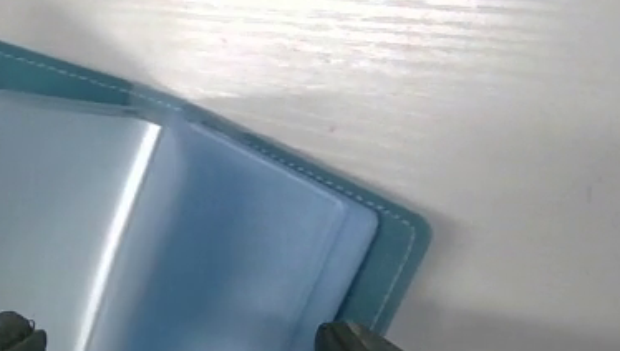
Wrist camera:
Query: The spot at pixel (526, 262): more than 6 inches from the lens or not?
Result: yes
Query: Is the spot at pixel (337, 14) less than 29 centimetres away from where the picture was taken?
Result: yes
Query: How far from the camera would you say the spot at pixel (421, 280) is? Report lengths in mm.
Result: around 204 millimetres
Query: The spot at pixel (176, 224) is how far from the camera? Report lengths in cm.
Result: around 20.7 centimetres
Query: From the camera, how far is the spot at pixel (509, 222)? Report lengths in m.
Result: around 0.198 metres
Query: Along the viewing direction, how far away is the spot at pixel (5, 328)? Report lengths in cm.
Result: around 12.2 centimetres
